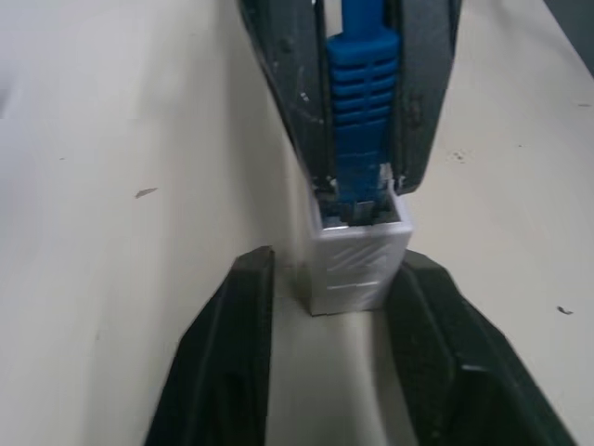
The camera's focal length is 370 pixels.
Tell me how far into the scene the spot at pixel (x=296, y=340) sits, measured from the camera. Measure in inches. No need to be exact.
4 in
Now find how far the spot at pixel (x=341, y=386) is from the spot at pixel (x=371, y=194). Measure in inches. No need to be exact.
2 in
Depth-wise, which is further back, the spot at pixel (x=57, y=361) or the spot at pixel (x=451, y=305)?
the spot at pixel (x=57, y=361)
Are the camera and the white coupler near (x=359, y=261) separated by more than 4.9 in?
no
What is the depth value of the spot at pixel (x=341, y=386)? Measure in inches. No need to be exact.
3 in
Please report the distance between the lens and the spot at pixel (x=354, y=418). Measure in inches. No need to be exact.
3 in
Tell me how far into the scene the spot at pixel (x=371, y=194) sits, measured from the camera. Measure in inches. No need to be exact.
3 in
